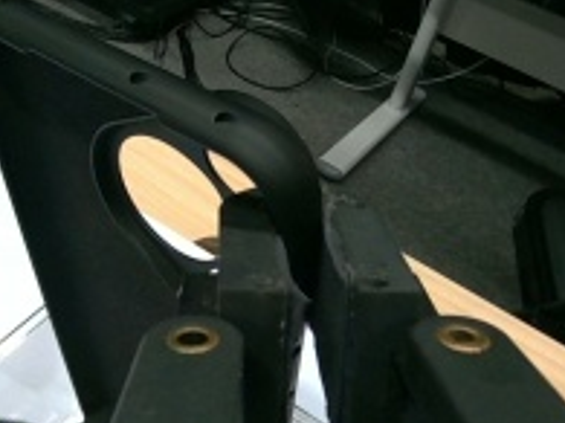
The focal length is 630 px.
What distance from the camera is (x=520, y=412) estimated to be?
61 millimetres

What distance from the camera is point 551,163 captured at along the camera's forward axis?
5.600 feet

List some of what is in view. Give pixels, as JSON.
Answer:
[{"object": "case", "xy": [105, 236]}]

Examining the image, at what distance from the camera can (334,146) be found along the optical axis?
149.7cm

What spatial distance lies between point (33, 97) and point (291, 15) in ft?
6.37

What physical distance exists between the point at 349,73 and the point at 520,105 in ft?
1.70

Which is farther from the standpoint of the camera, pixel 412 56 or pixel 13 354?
pixel 412 56

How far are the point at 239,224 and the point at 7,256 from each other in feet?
0.71

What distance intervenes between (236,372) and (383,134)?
154.4cm

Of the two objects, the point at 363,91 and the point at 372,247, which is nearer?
the point at 372,247

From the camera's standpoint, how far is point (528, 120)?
1.84 meters

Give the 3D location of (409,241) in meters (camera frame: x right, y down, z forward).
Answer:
(0.268, 0.064, 1.358)

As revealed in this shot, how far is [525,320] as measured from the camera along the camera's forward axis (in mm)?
656

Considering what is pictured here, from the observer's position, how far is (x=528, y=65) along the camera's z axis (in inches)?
57.96

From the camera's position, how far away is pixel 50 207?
139 millimetres

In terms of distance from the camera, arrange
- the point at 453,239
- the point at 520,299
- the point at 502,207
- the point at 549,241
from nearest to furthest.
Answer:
the point at 549,241
the point at 520,299
the point at 453,239
the point at 502,207

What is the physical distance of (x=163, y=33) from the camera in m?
1.72

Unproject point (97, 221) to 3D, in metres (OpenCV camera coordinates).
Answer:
(-0.040, 0.002, 0.132)
